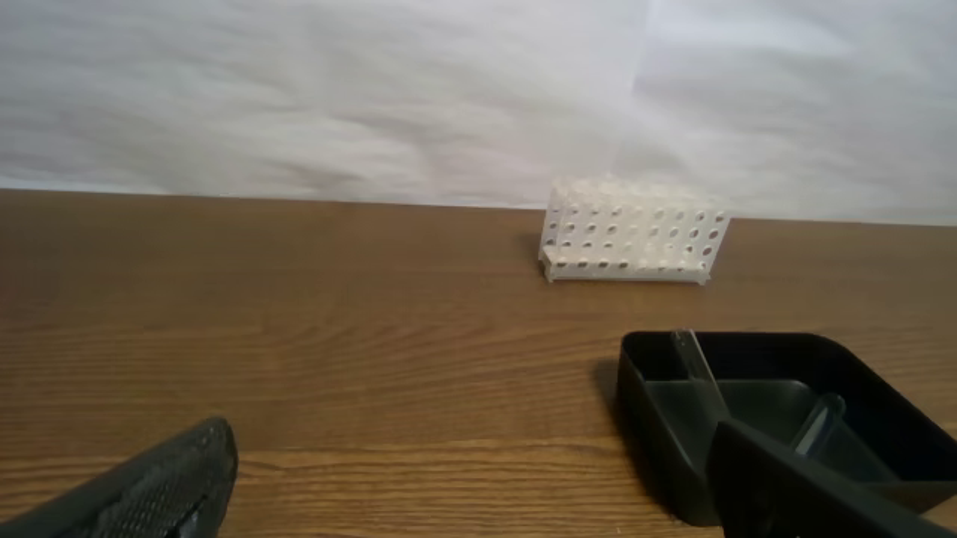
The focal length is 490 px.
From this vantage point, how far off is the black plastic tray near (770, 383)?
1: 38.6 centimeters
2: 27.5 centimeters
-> 1: 38.6 centimeters
